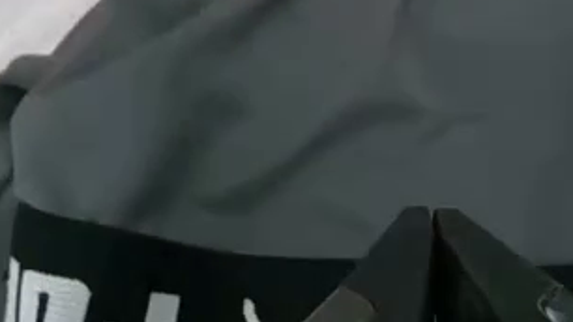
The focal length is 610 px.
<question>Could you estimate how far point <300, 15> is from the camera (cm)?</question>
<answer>19 cm.</answer>
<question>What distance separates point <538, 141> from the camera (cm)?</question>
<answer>The depth is 17 cm.</answer>
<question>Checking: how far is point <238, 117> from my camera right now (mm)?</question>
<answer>Approximately 180 mm.</answer>
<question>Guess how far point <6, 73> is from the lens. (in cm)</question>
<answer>19 cm, roughly.</answer>
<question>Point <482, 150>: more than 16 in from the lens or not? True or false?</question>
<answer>false</answer>
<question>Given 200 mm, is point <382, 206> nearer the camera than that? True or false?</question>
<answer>true</answer>
